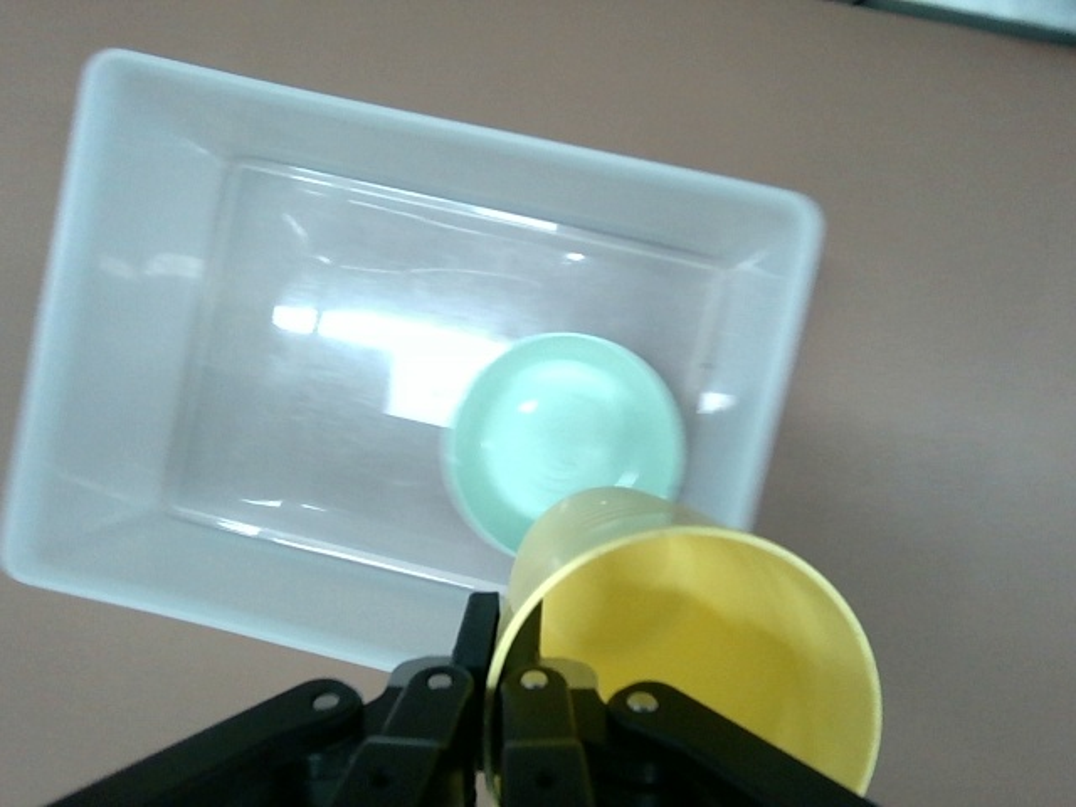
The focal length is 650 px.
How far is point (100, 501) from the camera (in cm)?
33.8
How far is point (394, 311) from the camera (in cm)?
37.8
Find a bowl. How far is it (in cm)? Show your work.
Location: (565, 429)
Edges: (444, 472), (669, 393)
Apparent size = √((669 - 444)² + (472 - 393)²) = 238 px
Real size ≈ 13.8 cm
Depth = focal length × real size / apparent size = 650 × 13.8 / 238 = 37.7 cm
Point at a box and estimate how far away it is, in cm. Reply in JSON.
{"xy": [100, 320], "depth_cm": 31.2}
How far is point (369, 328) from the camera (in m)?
0.379
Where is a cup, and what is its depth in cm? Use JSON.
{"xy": [706, 649], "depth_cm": 18.8}
